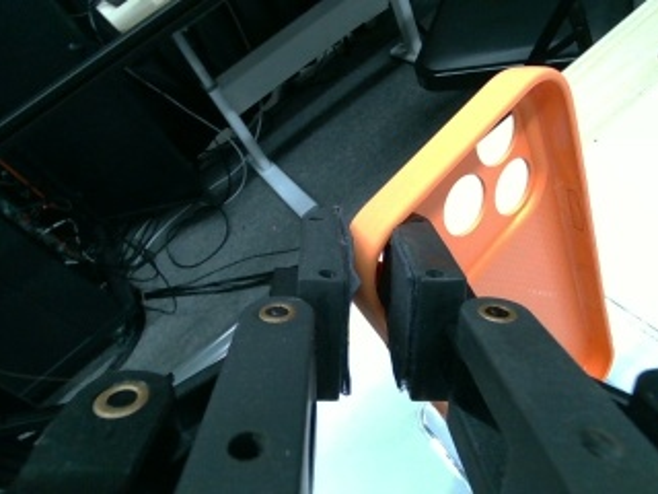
[INFO] point x=216, y=124 depth value: 1.7 metres
[INFO] point x=184, y=89 depth (from camera): 1.6 metres
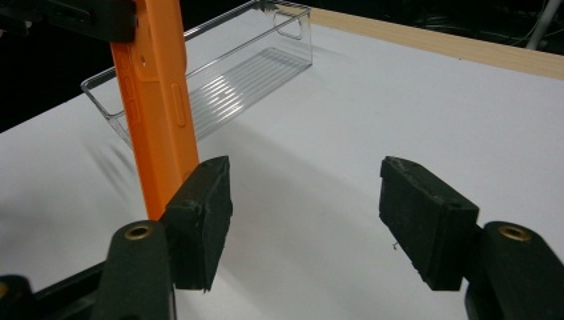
[INFO] point x=399, y=182 depth value: 0.1 metres
[INFO] point x=84, y=191 depth (from camera): 0.3 metres
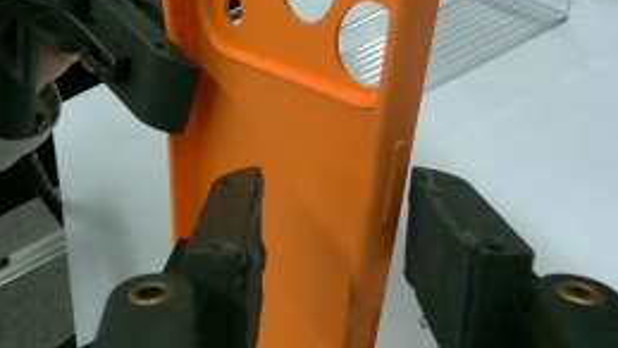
[INFO] point x=39, y=303 depth value: 1.1 metres
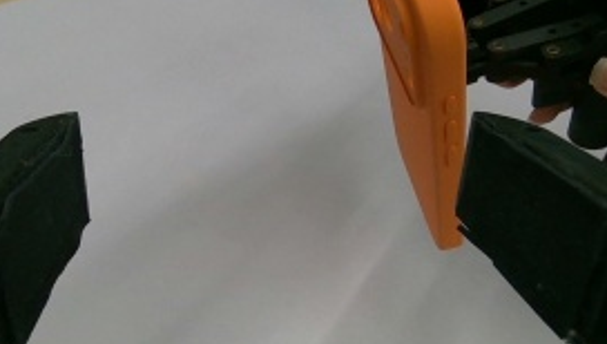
[INFO] point x=88, y=325 depth value: 0.2 metres
